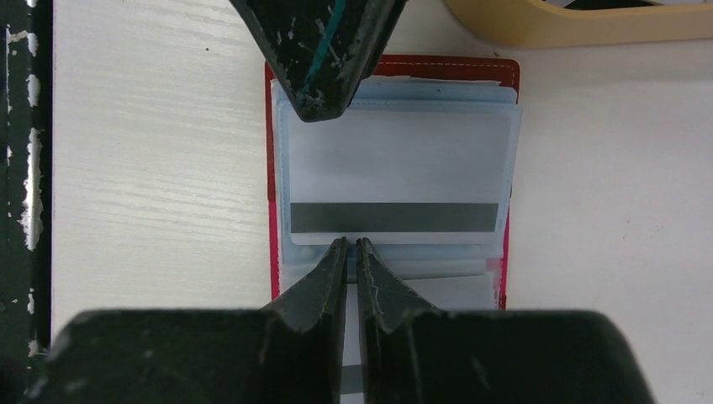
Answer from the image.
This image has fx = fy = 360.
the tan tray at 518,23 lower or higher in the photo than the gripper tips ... higher
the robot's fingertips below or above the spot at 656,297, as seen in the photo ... above
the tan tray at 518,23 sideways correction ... 6cm right
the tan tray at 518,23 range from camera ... 12cm
